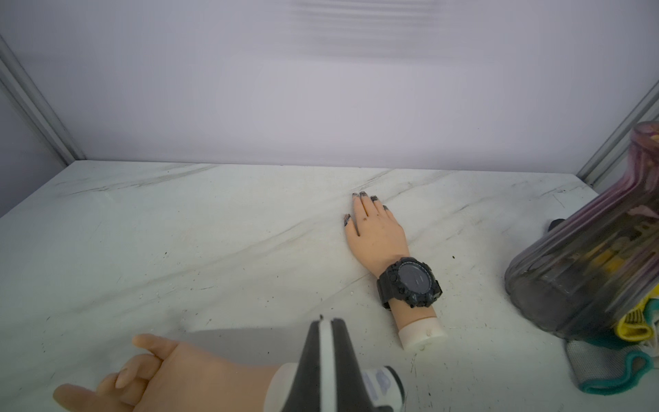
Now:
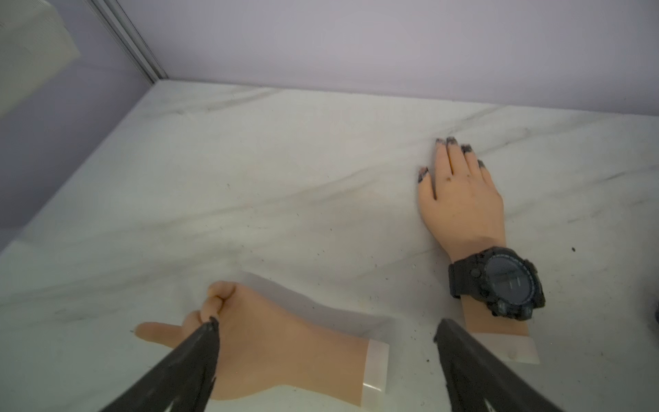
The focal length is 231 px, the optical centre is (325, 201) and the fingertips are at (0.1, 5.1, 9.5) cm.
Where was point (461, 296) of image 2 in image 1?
[389, 303]
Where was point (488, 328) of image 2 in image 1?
[410, 319]
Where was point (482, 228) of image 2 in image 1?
[393, 248]
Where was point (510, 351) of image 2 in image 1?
[427, 330]
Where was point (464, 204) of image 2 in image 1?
[378, 234]
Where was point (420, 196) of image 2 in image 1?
[347, 235]
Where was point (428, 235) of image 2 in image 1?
[359, 265]
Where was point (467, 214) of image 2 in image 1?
[382, 241]
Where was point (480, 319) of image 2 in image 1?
[404, 315]
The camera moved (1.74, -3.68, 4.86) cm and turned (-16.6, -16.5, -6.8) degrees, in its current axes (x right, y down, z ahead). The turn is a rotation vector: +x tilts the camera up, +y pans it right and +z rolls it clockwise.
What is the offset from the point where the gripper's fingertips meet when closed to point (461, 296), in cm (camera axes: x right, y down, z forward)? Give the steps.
Match in image 1: (389, 303)
Lens distortion: small
Without the rotation = (389, 303) rotated by (16.6, 16.5, 6.8) degrees = (450, 248)
Disparity in y = 248 − 296 = -48 px
Pixels from centre = 248 − 201 = 47 px
Depth = (focal length × move down − pixels from centre × move ahead) ÷ disparity = (231 × (-3.68) − 47 × 4.86) ÷ (-48) = (-850.08 − 228.42) ÷ (-48) = -1078.5 ÷ (-48) = 22.5 cm
Right of the camera ≈ 13.2 cm
Down from the camera ≈ 8.6 cm
From the fingertips = (right, down, depth) − fingertips = (13.2, 8.6, 22.5) − (0.1, 5.1, 9.5) = (13.1, 3.5, 13.0) cm
Between the fingers? no
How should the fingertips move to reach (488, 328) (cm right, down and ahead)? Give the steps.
Match in image 1: (410, 319)
Lens distortion: small
Without the rotation = (410, 319) rotated by (16.6, 16.5, 6.8) degrees = (469, 267)
Disparity in y = 267 − 328 = -61 px
Pixels from centre = 267 − 201 = 66 px
Depth = (focal length × move down − pixels from centre × move ahead) ÷ disparity = (231 × (-3.68) − 66 × 4.86) ÷ (-61) = (-850.08 − 320.76) ÷ (-61) = -1170.84 ÷ (-61) = 19.2 cm
Right of the camera ≈ 13.6 cm
Down from the camera ≈ 9.9 cm
From the fingertips = (right, down, depth) − fingertips = (13.6, 9.9, 19.2) − (0.1, 5.1, 9.5) = (13.5, 4.8, 9.7) cm
Between the fingers? no
